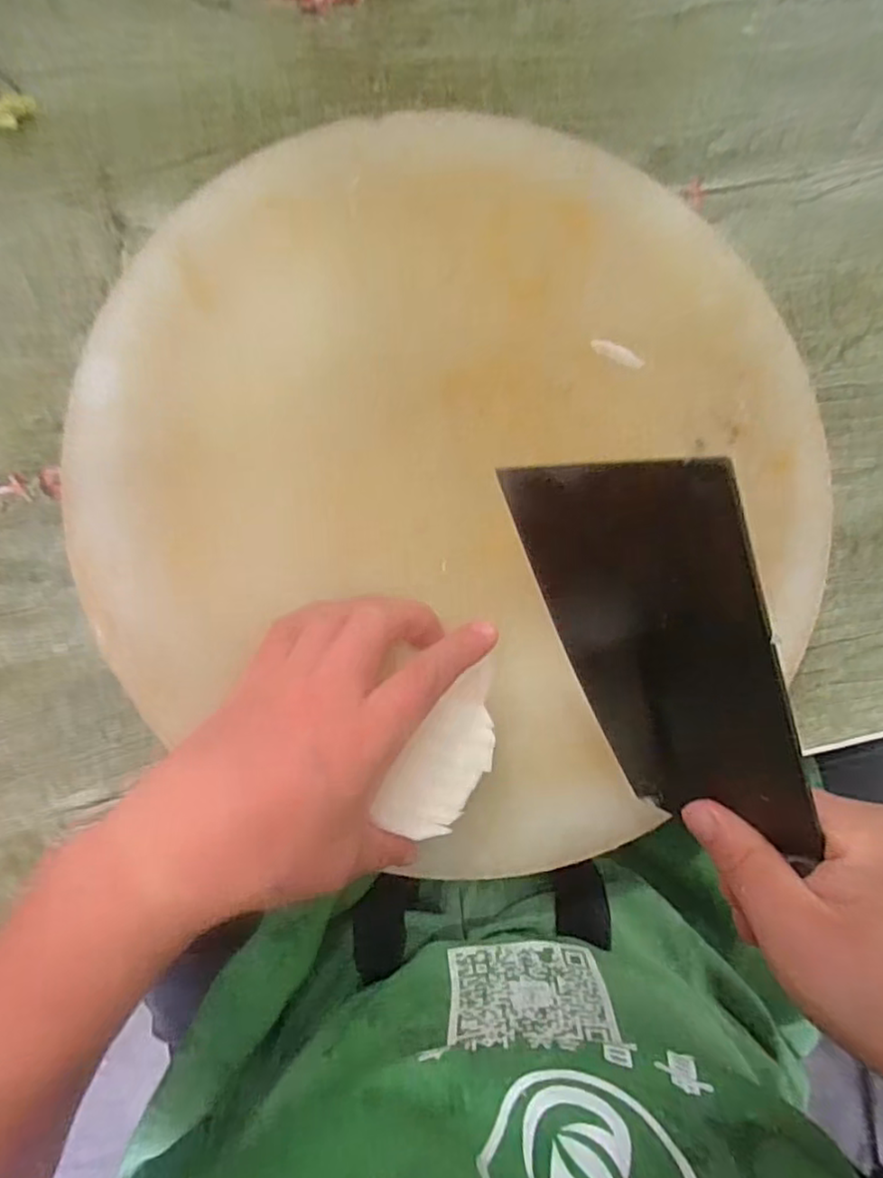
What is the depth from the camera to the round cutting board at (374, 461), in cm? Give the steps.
Opposite edges: (62, 495), (831, 495)
True size across the view ≈ 42.3 cm
Size in the image = 831 − 62 = 769 px
Focal length ≈ 640 px
Distance = focal length × true size / size in the image = 640 × 42.3 / 769 = 35.2 cm
